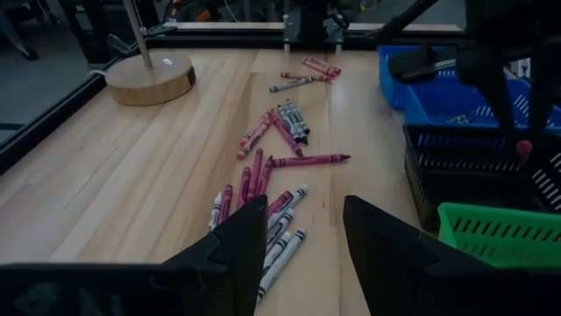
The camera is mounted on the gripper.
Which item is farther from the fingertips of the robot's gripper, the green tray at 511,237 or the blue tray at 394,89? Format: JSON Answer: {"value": "blue tray"}
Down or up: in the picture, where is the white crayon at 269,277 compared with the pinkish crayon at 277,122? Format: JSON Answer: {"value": "down"}
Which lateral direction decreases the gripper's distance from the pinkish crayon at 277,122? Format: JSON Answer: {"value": "left"}
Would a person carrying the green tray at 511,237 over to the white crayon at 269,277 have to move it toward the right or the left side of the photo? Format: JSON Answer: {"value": "left"}
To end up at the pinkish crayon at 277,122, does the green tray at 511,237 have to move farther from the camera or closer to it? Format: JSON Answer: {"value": "farther"}
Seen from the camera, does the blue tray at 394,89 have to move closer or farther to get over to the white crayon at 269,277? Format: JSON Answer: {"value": "closer"}
